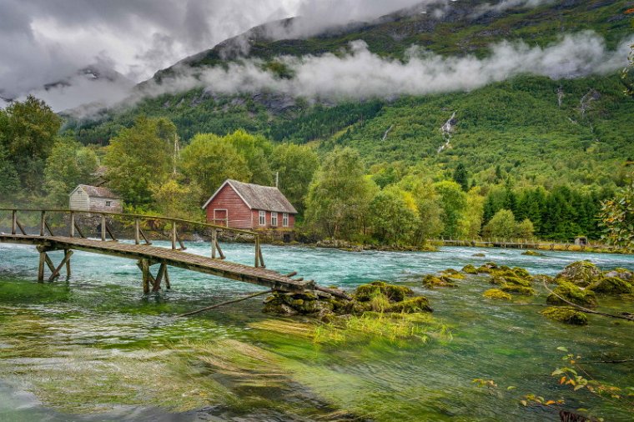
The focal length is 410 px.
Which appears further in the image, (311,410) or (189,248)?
(189,248)

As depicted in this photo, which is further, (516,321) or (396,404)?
(516,321)

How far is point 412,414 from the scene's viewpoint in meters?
6.12

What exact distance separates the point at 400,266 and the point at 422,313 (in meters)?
17.6

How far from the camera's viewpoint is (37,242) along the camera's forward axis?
1858 cm

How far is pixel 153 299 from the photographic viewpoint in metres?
15.0

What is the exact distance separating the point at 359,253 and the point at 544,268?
1738cm

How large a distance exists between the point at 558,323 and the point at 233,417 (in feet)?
38.4

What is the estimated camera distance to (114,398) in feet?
20.0

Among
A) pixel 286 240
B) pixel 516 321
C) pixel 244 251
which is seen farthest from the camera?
pixel 286 240

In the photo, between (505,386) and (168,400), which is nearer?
(168,400)

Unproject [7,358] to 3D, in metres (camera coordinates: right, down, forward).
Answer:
(-5.72, 2.72, 7.51)

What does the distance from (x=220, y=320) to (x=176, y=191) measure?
158 feet

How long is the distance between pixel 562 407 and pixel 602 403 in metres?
0.81

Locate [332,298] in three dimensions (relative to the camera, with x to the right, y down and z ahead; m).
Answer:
(0.52, 2.95, 13.64)

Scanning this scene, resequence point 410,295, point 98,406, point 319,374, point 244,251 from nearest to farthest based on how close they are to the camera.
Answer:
point 98,406 < point 319,374 < point 410,295 < point 244,251

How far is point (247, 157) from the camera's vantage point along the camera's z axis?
77.4 meters

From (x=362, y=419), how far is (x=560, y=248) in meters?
77.4

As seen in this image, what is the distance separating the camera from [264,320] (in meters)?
12.0

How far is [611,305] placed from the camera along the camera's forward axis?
55.2 feet

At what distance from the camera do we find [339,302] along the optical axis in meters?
13.5

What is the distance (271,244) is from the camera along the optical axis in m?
53.3

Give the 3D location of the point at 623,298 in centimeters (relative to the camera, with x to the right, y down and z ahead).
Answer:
(1425, 405, 1891)
